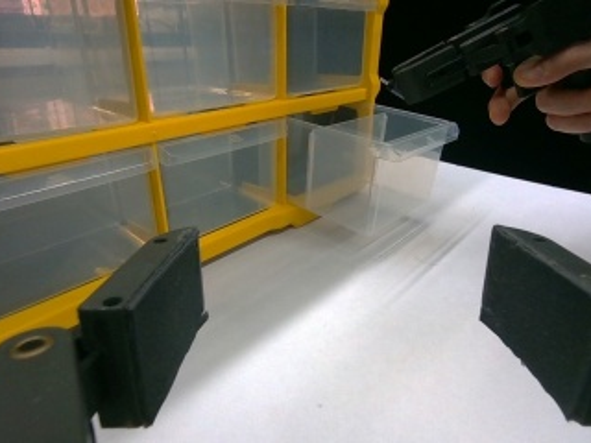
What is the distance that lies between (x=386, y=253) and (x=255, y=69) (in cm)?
18.8

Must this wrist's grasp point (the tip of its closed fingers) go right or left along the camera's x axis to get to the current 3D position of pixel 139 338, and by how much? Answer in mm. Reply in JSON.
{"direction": "left", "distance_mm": 41}

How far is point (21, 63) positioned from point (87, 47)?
1.32 inches

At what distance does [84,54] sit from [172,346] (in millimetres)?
201

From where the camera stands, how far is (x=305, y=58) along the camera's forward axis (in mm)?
344

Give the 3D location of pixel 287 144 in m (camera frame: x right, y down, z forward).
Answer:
(-0.007, -0.066, 0.349)

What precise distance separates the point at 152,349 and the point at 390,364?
19.2 cm

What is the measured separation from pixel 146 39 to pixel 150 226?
0.391ft

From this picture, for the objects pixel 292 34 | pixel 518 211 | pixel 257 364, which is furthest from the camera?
pixel 518 211

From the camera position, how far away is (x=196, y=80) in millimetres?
275

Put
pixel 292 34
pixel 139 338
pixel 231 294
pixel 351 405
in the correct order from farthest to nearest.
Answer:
pixel 292 34
pixel 231 294
pixel 351 405
pixel 139 338

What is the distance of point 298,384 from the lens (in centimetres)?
22.2

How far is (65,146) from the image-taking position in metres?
0.218

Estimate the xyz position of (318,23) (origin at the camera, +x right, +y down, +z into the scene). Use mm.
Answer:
(20, -169, 340)

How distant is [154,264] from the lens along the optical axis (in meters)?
0.081

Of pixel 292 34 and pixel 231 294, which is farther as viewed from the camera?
pixel 292 34

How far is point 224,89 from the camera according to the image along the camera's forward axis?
0.295m

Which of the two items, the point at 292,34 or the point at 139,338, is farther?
the point at 292,34

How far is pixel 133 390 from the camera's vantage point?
0.071 meters

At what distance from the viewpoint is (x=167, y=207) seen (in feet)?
0.940

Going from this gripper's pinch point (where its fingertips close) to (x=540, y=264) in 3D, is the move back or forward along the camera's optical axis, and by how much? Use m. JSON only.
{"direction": "back", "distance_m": 0.033}

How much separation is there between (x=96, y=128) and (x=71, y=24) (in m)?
0.054

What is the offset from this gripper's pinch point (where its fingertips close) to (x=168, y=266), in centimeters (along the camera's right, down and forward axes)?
(-4.0, 0.2, -3.1)

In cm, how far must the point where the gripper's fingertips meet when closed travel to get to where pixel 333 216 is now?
22.8

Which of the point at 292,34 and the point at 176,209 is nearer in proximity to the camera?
the point at 176,209

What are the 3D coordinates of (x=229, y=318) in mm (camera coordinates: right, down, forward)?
(-43, 65, 270)

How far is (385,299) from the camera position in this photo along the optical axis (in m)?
0.292
